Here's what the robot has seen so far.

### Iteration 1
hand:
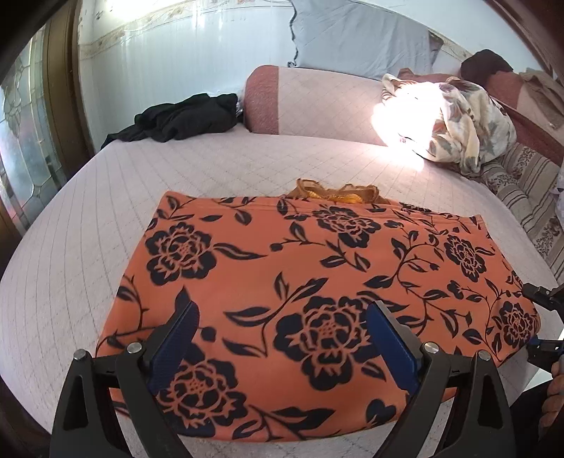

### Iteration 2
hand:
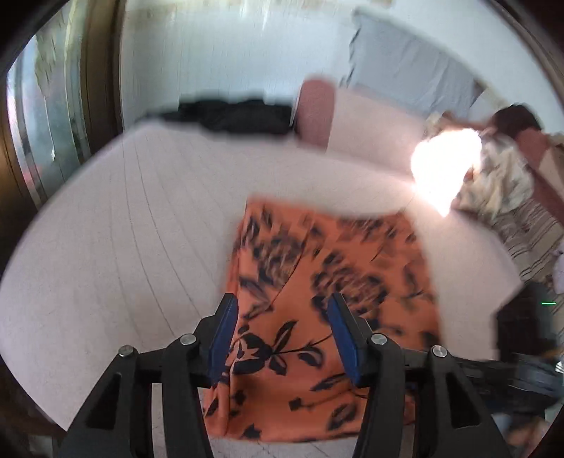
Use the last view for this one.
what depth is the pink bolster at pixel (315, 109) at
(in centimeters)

Roughly 53.2 centimeters.

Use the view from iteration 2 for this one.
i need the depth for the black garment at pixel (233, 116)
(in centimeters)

Maybe 46.0 centimeters.

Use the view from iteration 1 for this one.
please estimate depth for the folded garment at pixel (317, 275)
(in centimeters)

The camera is 17.9 centimeters from the folded garment at pixel (317, 275).

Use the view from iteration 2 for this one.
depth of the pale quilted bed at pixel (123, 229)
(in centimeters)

25.3 centimeters, roughly.

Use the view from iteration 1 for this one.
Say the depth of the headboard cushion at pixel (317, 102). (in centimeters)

That's 52.1 centimeters.

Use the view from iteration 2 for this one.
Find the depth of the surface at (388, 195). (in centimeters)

46.5 centimeters.

